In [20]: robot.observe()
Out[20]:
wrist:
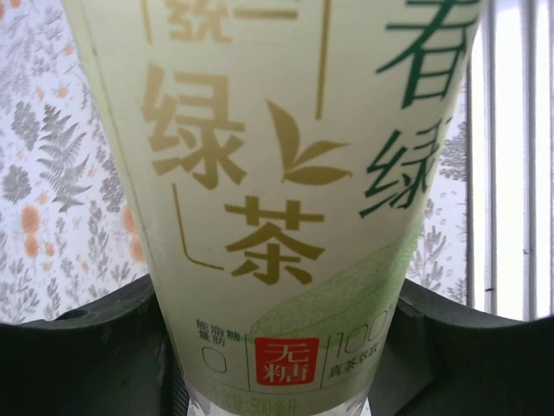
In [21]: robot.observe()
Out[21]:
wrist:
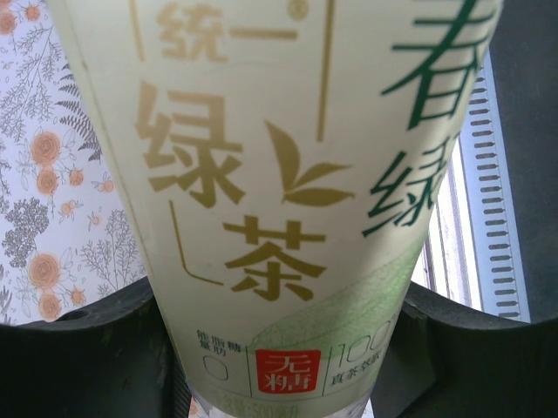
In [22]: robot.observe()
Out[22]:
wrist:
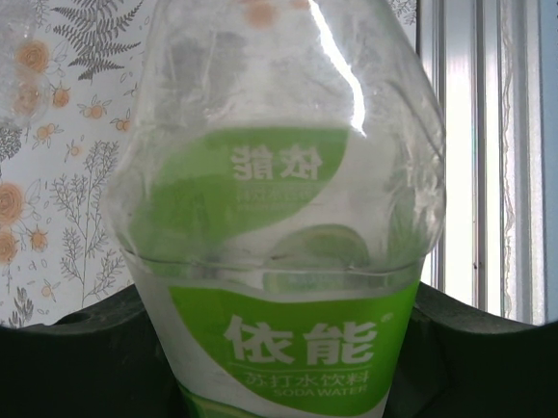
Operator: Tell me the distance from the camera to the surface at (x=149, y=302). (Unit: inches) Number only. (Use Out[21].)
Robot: 3.3
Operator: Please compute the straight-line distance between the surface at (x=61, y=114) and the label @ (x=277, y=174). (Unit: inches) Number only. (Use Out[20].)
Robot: 20.9
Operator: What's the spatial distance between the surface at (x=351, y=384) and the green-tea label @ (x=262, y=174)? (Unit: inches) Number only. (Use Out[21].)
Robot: 2.4
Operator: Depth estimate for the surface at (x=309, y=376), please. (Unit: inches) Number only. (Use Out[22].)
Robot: 2.8
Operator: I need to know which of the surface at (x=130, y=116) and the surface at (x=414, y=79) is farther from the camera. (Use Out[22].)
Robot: surface at (x=130, y=116)
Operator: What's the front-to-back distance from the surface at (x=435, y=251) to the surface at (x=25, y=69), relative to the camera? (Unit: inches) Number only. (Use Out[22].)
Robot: 3.4
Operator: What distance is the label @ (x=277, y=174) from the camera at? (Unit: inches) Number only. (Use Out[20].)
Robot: 1.9
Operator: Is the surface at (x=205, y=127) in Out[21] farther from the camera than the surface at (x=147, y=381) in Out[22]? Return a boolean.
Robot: False
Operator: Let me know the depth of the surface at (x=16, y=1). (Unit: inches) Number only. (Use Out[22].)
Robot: 15.2
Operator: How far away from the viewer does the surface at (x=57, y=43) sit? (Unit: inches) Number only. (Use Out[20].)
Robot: 18.5
